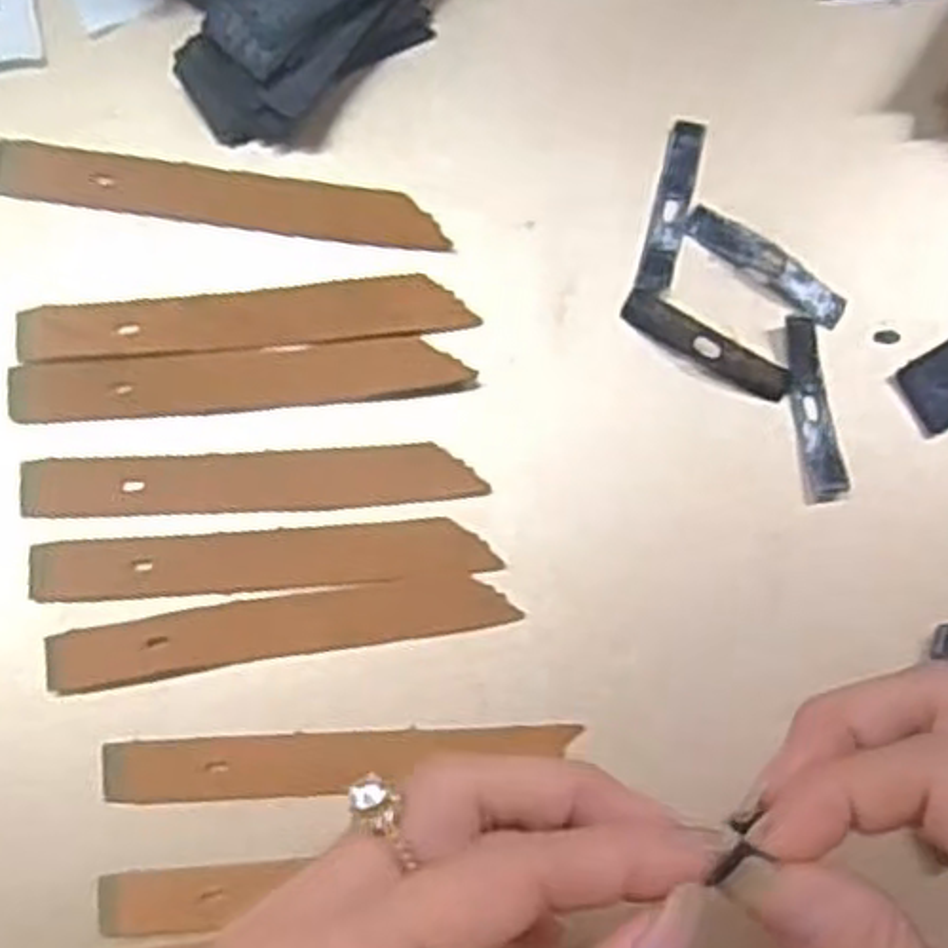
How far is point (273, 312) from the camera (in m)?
0.327
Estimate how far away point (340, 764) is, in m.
0.319
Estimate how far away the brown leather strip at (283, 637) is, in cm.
32.3
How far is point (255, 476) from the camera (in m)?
0.325
